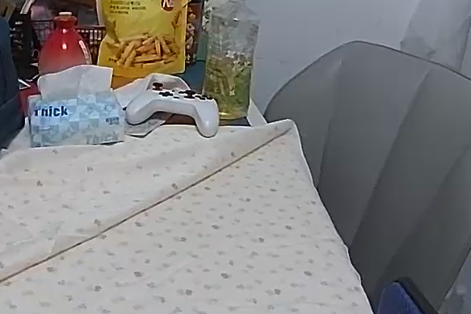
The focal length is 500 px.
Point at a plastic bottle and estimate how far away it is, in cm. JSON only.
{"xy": [234, 26], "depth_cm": 81.1}
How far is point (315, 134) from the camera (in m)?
0.909
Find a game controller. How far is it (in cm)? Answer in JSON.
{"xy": [185, 103], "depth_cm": 80.6}
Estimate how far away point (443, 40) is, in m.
1.250
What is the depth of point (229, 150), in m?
0.716
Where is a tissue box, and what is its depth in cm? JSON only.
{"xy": [90, 117], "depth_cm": 70.4}
